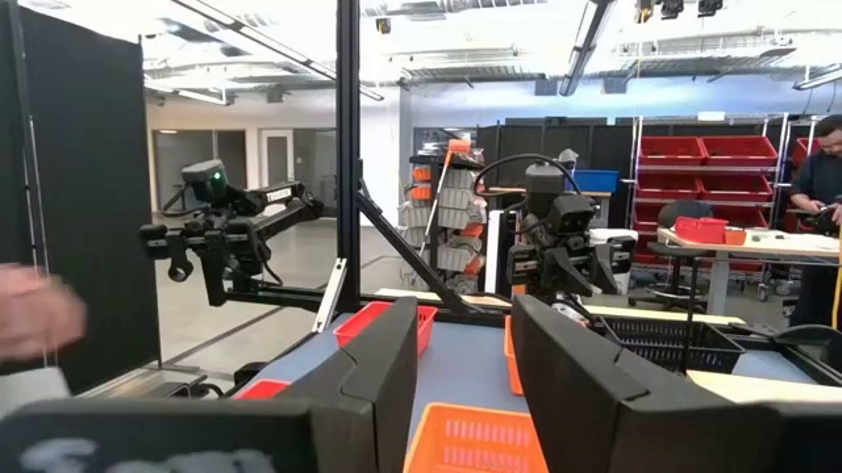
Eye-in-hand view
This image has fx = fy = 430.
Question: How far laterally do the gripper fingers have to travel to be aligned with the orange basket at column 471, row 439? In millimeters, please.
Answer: Right 33 mm

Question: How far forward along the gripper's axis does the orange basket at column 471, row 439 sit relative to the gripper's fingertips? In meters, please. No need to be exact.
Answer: 0.19 m

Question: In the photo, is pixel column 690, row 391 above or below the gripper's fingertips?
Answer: Below

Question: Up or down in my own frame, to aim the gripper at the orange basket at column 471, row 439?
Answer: Down

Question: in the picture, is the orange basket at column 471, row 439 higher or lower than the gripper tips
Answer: Lower

